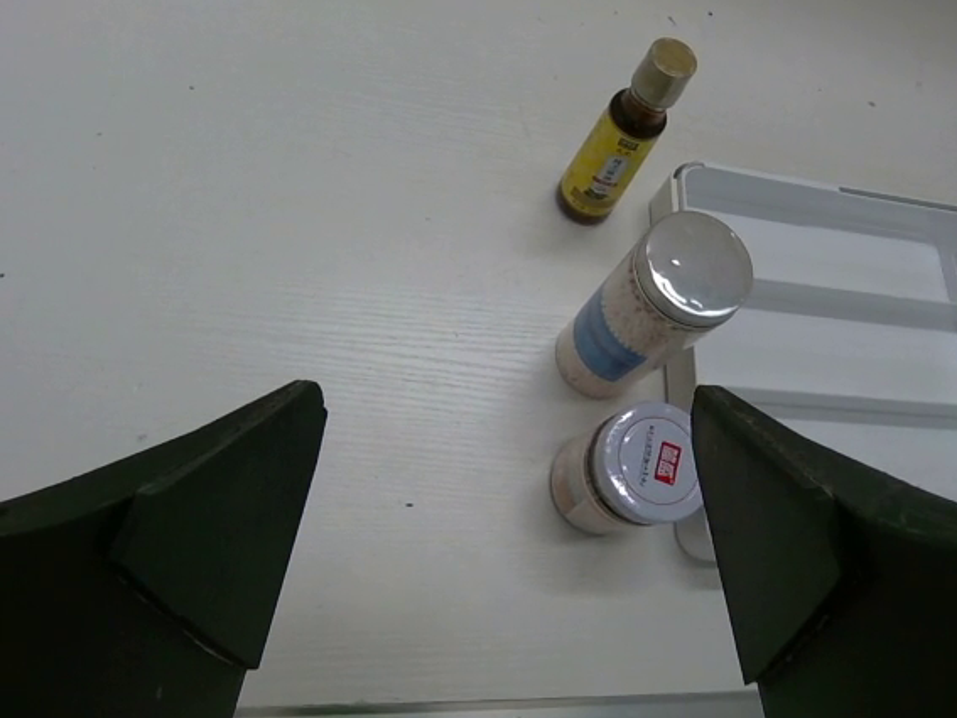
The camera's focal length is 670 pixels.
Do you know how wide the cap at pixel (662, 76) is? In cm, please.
2.6 centimetres

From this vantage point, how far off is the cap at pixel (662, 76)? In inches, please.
14.0 inches

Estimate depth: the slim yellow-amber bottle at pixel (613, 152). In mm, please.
411 millimetres

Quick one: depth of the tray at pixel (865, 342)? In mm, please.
506 millimetres

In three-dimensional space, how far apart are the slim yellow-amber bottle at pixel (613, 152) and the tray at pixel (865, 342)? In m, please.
0.256 metres

